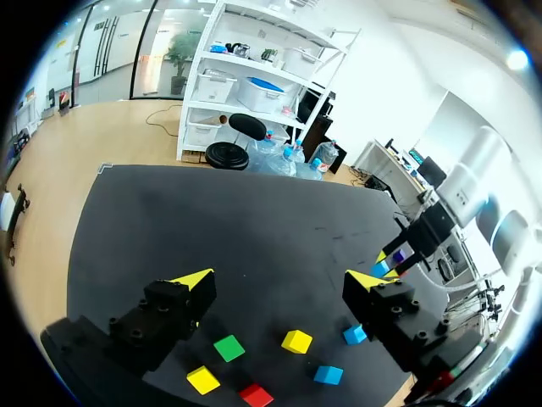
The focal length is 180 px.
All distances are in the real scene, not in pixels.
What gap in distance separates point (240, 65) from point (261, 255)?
1704 millimetres

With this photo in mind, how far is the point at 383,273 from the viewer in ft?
1.096

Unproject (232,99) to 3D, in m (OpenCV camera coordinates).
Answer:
(-0.416, -0.955, 1.340)

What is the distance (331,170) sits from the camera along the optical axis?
2.354m

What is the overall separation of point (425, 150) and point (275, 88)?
288.1 centimetres

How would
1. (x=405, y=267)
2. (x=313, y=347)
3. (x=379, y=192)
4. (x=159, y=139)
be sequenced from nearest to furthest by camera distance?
(x=313, y=347)
(x=405, y=267)
(x=379, y=192)
(x=159, y=139)

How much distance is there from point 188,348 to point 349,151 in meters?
2.917

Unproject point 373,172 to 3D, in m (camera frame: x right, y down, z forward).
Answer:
(1.768, -0.651, 2.989)

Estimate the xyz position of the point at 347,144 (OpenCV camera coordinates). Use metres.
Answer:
(1.047, -0.957, 2.473)

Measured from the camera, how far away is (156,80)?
6.024 feet

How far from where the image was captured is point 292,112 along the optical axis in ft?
5.362

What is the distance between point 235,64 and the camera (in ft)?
3.978

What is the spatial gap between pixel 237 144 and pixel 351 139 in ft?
6.115

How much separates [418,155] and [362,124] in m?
1.318

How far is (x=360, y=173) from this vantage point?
287.5 centimetres

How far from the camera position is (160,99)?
6.835 feet

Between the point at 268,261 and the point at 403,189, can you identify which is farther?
the point at 403,189

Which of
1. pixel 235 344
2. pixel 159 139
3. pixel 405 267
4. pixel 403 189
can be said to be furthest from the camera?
pixel 403 189

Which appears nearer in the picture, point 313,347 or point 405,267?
point 313,347

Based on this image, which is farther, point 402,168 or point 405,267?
point 402,168

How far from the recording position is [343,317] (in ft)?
0.926

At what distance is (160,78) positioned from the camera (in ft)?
6.078

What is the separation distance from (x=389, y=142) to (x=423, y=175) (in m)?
0.755
